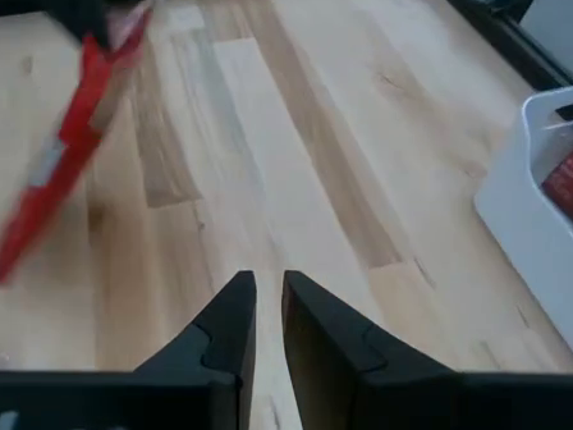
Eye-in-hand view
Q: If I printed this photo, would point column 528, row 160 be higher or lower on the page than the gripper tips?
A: Higher.
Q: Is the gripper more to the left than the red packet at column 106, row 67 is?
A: No.
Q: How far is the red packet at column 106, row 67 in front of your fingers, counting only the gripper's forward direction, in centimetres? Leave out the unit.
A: 10.9
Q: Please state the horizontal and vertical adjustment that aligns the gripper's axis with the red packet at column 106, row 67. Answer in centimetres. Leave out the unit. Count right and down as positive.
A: (-6.9, -5.4)
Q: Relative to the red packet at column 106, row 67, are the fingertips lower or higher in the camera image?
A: Lower.
